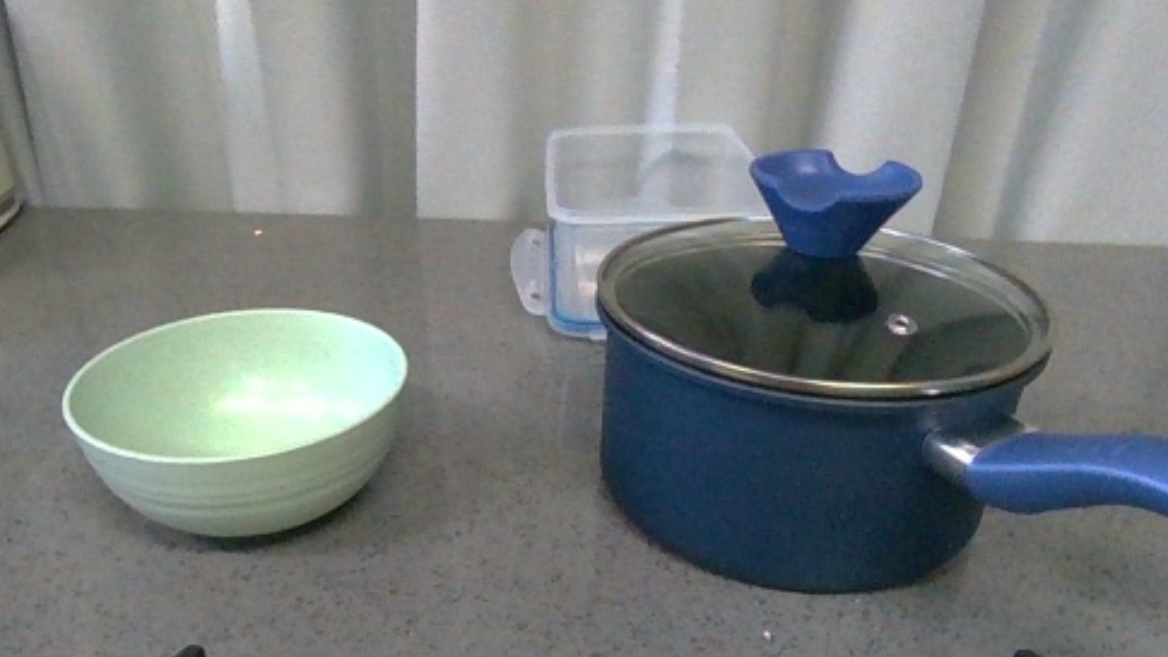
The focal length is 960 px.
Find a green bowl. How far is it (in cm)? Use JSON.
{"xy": [232, 422], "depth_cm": 42.7}
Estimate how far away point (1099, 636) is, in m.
0.329
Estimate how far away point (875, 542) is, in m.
0.333
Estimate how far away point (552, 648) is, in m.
0.324
